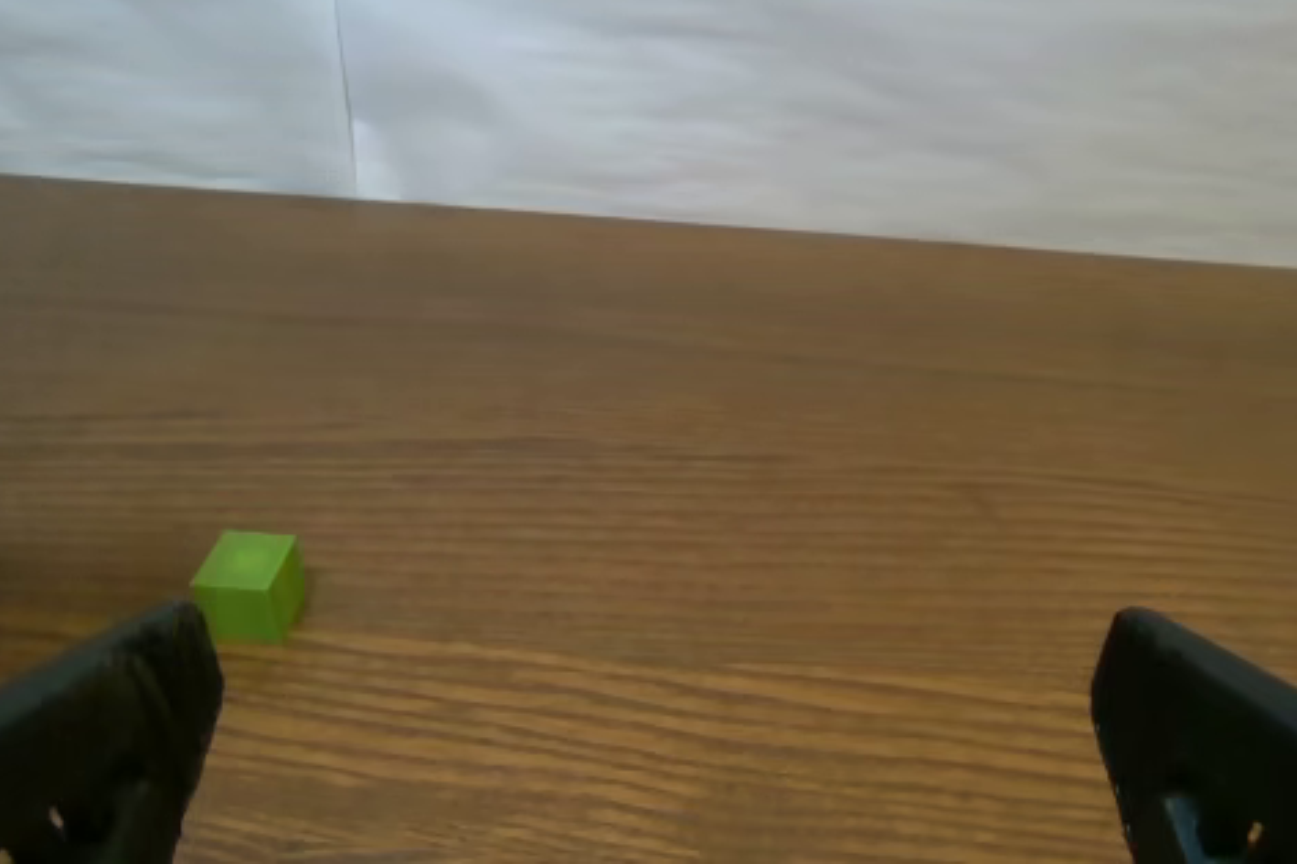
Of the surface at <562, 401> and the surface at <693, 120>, the surface at <562, 401> is lower.
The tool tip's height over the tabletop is 173 millimetres.
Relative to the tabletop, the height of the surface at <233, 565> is 23 millimetres.
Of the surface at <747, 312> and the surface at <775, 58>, the surface at <775, 58> is higher.
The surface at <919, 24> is 145 millimetres above the tabletop.
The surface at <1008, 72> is 120 millimetres above the tabletop.
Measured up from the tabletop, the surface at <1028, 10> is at 158 millimetres.
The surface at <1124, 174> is 59 millimetres above the tabletop.
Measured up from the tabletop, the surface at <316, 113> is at 61 millimetres.
